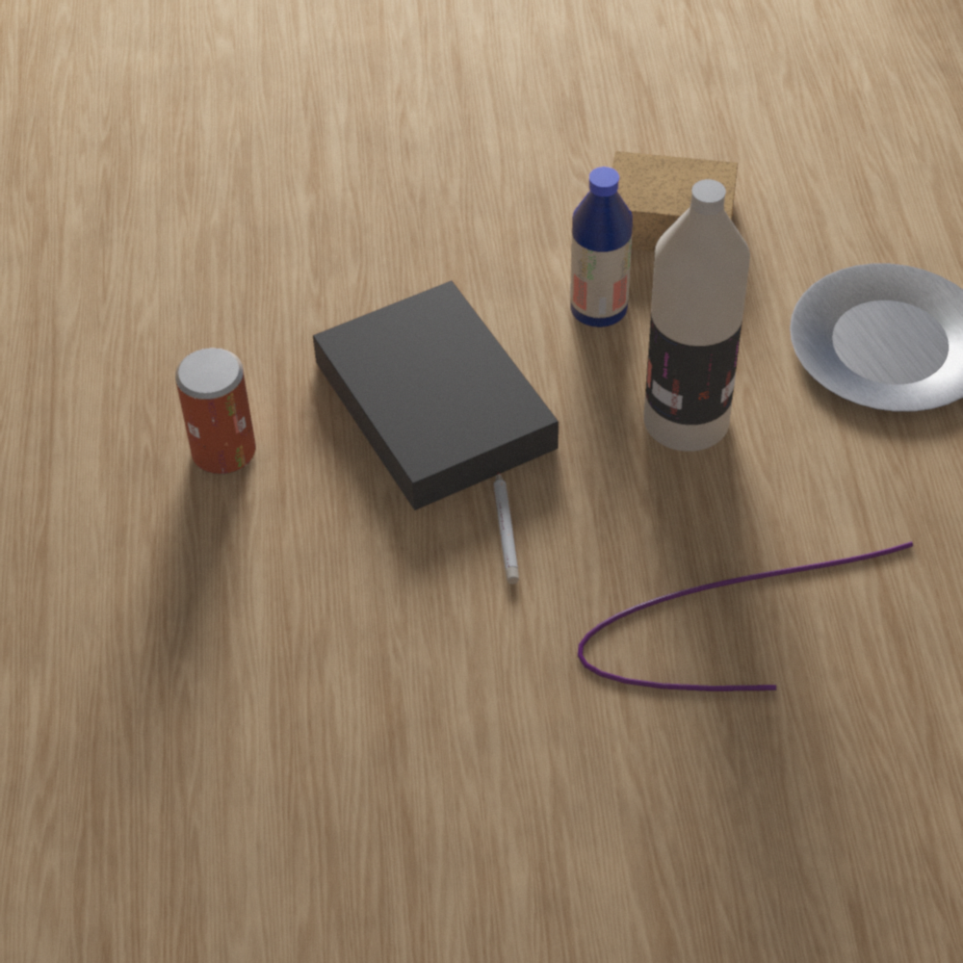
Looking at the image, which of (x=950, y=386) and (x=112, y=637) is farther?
(x=950, y=386)

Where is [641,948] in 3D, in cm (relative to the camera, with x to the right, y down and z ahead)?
(13.4, 38.8, 160.5)

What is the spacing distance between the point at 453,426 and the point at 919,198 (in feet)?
2.096

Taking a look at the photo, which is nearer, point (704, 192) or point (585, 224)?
point (704, 192)

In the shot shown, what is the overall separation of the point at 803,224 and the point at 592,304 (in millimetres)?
287

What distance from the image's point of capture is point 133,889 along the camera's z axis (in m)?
1.648

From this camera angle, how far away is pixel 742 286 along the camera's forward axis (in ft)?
5.878

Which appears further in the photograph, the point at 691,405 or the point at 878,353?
the point at 878,353

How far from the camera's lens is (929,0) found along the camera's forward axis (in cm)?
239.9

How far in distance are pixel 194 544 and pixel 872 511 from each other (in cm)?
66.5

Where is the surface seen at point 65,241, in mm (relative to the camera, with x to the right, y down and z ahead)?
(-465, -269, 2155)

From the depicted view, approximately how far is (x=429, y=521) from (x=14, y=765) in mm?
456

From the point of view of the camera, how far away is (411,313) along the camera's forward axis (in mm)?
2014

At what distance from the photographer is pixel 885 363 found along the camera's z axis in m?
2.010

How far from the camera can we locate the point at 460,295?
2.029 m

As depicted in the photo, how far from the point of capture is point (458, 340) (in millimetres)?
1988

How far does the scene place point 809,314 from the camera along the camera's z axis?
2.045 m

